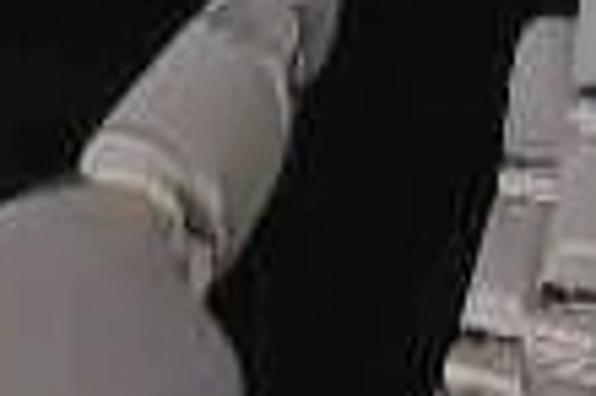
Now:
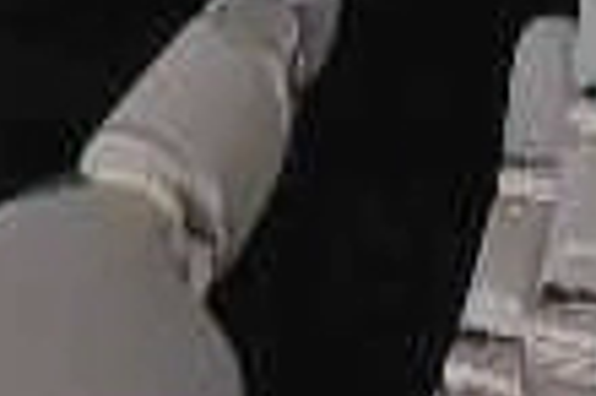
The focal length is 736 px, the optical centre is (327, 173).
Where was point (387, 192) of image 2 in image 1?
[386, 190]
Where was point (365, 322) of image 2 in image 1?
[365, 321]
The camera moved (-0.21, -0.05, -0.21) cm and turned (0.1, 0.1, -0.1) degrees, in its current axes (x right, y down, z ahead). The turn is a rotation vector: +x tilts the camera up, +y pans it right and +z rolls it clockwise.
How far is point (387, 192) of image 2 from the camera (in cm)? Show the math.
Match in image 1: (386, 190)
Lens distortion: small
Corrected for the turn = (386, 190) rotated by (-0.1, -0.1, 0.1) degrees = (385, 191)
Shift in x = 385 - 387 = -2 px, too small to triangulate
Depth ≈ 88.2 cm
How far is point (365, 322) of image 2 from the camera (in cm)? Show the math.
Match in image 1: (365, 321)
Lens distortion: too large to triangulate
Depth ≈ 83.0 cm
